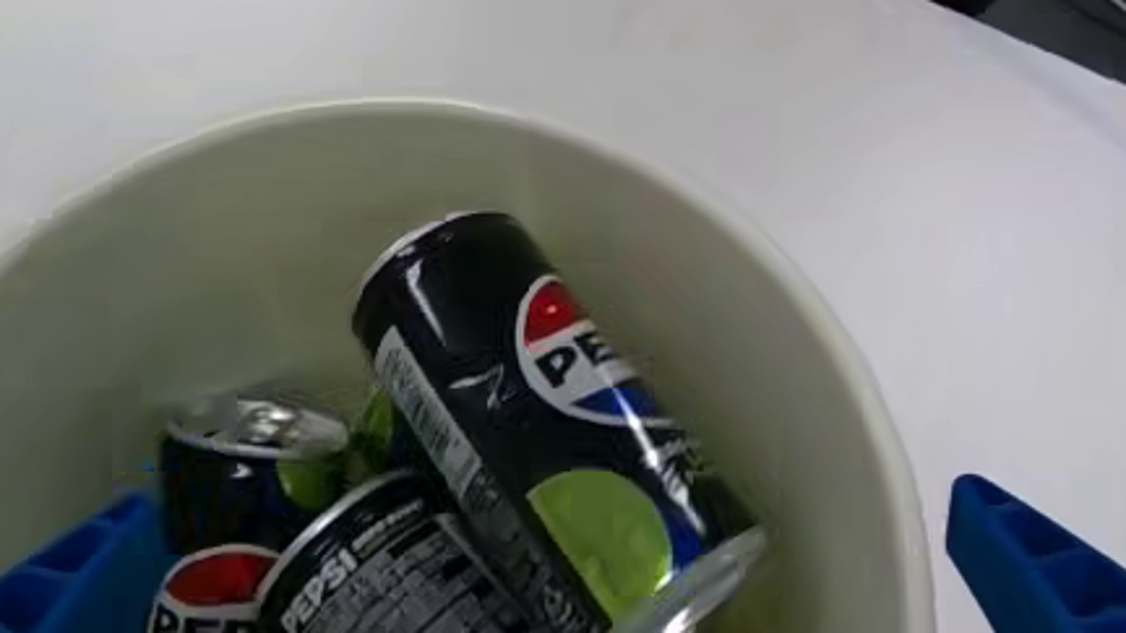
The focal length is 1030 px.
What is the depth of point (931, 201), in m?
0.549
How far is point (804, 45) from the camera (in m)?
0.608
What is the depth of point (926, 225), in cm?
53.9
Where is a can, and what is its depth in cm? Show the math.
Position in the image: (559, 462)
Edges: (460, 507), (636, 377)
Apparent size = √((636 - 460)² + (507 - 377)²) = 219 px
Physical size ≈ 5.0 cm
Distance from the camera = focal length · physical size / apparent size = 1030 · 5.0 / 219 = 23.5 cm
